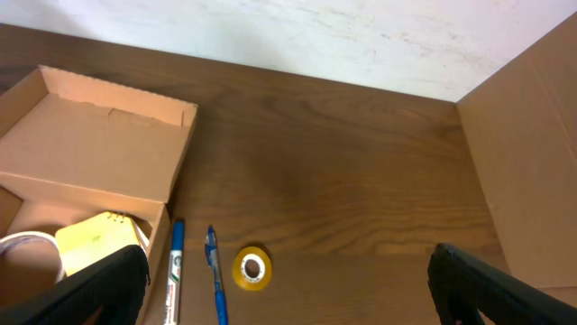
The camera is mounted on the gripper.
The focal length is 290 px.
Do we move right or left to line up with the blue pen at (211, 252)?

Left.

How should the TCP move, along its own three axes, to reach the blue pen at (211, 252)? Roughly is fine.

4 inches to the left, 8 inches down and 10 inches forward.

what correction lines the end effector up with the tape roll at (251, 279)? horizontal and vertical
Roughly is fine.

2 inches to the left and 10 inches down.

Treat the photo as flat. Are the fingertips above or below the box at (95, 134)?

Below.

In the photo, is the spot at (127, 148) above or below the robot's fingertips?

Above.

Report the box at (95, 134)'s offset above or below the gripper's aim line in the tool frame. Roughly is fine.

2 inches down.

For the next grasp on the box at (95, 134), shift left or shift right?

Left.

